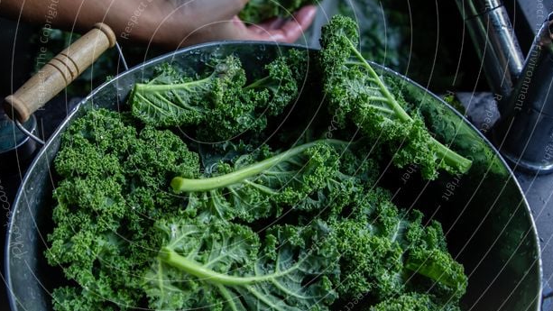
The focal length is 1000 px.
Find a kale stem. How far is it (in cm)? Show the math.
Pixel: (248, 169)
Edge pixels: (176, 190), (349, 143)
Size in pixels = sqrt((349 - 176)^2 + (190 - 143)^2) = 179 px
True size: about 12.4 cm
Depth = focal length * true size / size in pixels = 1000 * 12.4 / 179 = 69.3 cm
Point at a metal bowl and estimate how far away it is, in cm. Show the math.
Pixel: (449, 201)
Edge pixels: (23, 183), (529, 212)
Size in pixels = sqrt((529 - 23)^2 + (212 - 183)^2) = 507 px
True size: about 34.9 cm
Depth = focal length * true size / size in pixels = 1000 * 34.9 / 507 = 68.8 cm
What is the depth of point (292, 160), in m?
0.707
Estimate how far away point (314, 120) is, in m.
0.732
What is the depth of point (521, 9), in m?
0.862
